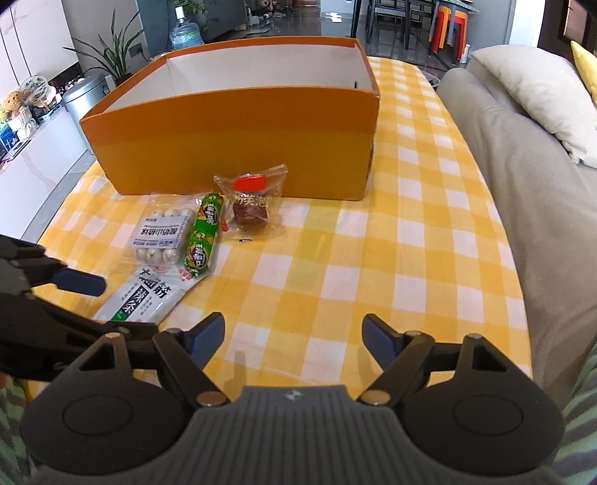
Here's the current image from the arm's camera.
If you index the photo as a matrix with rows counted from the top, does the white spicy-strip packet at (x=143, y=295) sit in an earlier row than the red label at (x=250, y=182)?
Answer: no
The green sausage at (x=203, y=235) would fall on which page of a book spread, left or right, if the image is printed mirrored?
Answer: right
